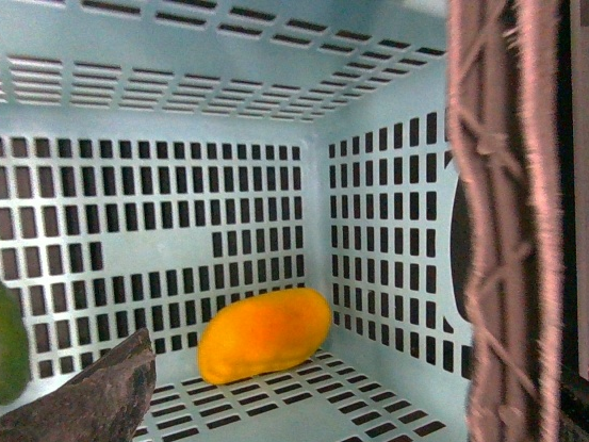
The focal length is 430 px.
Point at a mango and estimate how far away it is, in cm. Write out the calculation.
Location: (268, 332)
Edges: (197, 349), (329, 318)
Size in pixels = √((329 − 197)² + (349 − 318)²) = 136 px
Physical size ≈ 11.3 cm
Depth = focal length × physical size / size in pixels = 430 × 11.3 / 136 = 35.7 cm
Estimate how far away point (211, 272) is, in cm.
35.8
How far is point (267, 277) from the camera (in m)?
0.386
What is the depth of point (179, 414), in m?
0.304
